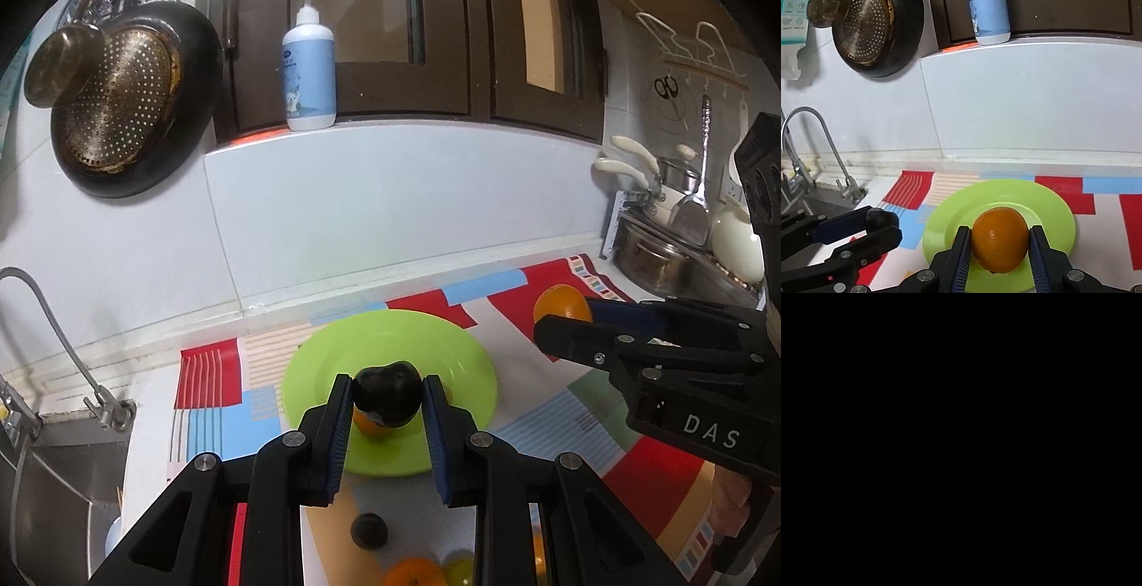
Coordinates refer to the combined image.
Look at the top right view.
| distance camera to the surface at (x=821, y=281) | 0.089 metres |
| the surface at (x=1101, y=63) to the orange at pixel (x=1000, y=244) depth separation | 0.180 metres |
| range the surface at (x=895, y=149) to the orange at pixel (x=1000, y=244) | 0.455 metres |
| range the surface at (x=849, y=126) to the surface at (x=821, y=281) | 0.513 metres |
